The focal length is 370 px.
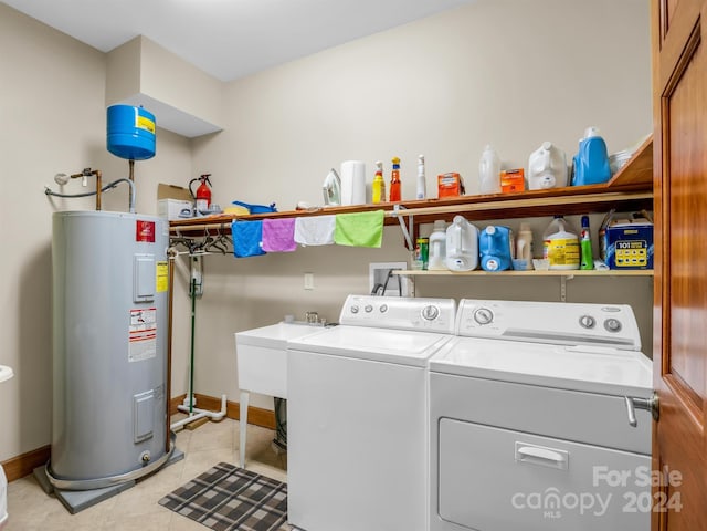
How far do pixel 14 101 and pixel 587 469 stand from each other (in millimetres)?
3371

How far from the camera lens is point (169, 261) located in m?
2.38

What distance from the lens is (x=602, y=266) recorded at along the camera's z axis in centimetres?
167

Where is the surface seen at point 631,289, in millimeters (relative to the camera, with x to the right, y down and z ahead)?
(1374, 117, 1820)

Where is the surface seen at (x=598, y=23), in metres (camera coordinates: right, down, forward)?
(1.25, -1.23, 1.88)

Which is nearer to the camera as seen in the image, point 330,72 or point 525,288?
point 525,288

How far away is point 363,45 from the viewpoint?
8.26ft

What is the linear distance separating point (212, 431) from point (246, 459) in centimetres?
53

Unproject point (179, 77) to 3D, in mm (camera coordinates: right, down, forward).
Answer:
(-1293, -1391, 2734)

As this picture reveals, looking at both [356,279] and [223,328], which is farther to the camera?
[223,328]

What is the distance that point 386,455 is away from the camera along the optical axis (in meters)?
1.48

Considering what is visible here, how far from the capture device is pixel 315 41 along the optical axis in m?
2.57

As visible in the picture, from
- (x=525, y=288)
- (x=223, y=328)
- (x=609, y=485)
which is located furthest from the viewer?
(x=223, y=328)

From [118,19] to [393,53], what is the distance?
1.76 metres

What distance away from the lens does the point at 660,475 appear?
80 centimetres

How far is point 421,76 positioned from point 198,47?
1.60 m

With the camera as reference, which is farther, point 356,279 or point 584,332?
point 356,279

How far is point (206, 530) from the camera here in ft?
5.75

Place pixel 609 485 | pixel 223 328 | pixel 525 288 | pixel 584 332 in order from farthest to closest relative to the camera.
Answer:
pixel 223 328 > pixel 525 288 > pixel 584 332 > pixel 609 485

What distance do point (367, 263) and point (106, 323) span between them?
155 cm

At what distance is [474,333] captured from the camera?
182 cm

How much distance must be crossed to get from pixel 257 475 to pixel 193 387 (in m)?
1.27

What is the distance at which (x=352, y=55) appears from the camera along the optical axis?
2553mm
